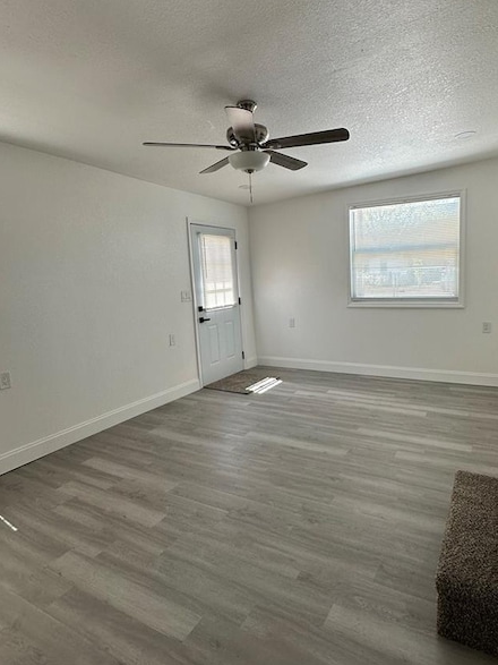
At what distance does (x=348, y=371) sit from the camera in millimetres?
5267

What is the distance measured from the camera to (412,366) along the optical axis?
4.73m

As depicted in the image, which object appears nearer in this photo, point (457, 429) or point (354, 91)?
point (354, 91)

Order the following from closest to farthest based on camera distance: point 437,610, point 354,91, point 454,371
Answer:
point 437,610, point 354,91, point 454,371

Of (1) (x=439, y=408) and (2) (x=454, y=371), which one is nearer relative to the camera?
(1) (x=439, y=408)

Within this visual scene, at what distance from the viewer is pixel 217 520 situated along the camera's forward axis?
91.6 inches

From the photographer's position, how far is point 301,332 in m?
5.64

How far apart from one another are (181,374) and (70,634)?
325 cm

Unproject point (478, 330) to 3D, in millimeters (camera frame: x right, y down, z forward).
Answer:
(2690, -32, 4197)

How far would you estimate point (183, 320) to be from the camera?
191 inches

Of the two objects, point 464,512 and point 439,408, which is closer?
point 464,512

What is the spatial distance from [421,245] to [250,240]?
8.43 feet

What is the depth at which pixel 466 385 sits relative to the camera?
429 cm

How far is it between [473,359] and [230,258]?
3.50 meters

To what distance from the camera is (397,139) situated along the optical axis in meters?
3.11

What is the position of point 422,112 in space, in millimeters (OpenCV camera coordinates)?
(1261, -1589, 2568)

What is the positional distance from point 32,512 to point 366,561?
6.92 feet

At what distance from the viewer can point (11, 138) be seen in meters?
3.03

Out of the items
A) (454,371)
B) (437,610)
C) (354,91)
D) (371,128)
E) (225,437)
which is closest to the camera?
(437,610)

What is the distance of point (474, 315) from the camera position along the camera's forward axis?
4190 mm

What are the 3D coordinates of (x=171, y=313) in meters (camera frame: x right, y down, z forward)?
(-0.91, -0.25, 4.68)

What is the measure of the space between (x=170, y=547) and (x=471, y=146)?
13.4ft

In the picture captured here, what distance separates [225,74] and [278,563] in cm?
260
